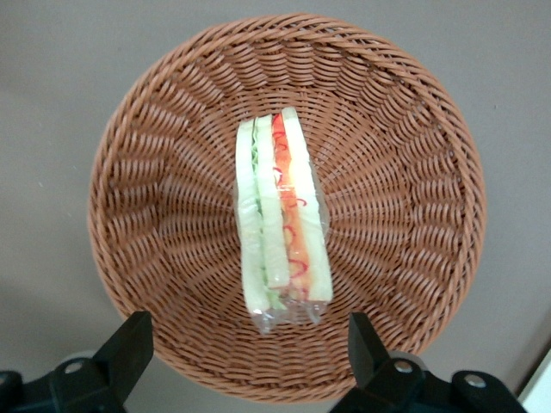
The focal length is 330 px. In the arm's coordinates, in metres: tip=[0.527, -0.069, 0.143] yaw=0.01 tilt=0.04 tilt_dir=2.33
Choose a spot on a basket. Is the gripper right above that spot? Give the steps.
Basket: at (393, 151)
Spot straight below the gripper: (254, 308)
Offset right in the image ≈ 0.106 m
Offset up in the image ≈ 0.085 m
Image right, in the arm's axes = (cos(yaw), sin(yaw)) = (cos(0.01), sin(0.01)) = (1.000, 0.010)
Image up, in the arm's axes = (-sin(yaw), cos(yaw)) = (-0.010, 1.000)
Move = offset right × image right + offset up × image up = 0.106 × (1.000, 0.010) + 0.085 × (-0.010, 1.000) = (0.105, 0.086) m
New position = tip + move = (0.527, -0.069) + (0.105, 0.086) = (0.632, 0.017) m
Distance to move = √(0.105² + 0.086²) = 0.136 m
Lined up (within 0.02 m)? 0.136 ≥ 0.02, so no
